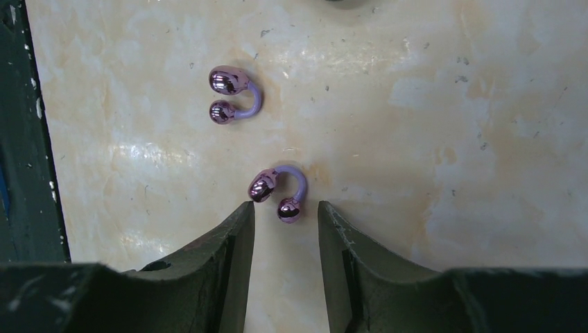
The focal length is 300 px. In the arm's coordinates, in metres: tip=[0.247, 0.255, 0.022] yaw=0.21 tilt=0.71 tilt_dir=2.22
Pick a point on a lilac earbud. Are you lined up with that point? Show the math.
Lilac earbud: at (229, 81)
Spot straight below the gripper: (288, 207)
Gap right in the image ≈ -0.027 m
Gap up in the image ≈ 0.061 m
Image right, in the arm's axes = (cos(yaw), sin(yaw)) = (cos(0.21), sin(0.21)) = (0.978, 0.208)
Image up, in the arm's axes = (-sin(yaw), cos(yaw)) = (-0.208, 0.978)
Move = gap right × image right + gap up × image up = -0.027 × (0.978, 0.208) + 0.061 × (-0.208, 0.978) = (-0.039, 0.054) m
Goal = tip + move = (0.247, 0.255) + (-0.039, 0.054) = (0.208, 0.309) m
Distance to move = √((-0.039)² + 0.054²) = 0.067 m
Lined up (within 0.02 m)? 0.067 ≥ 0.02, so no
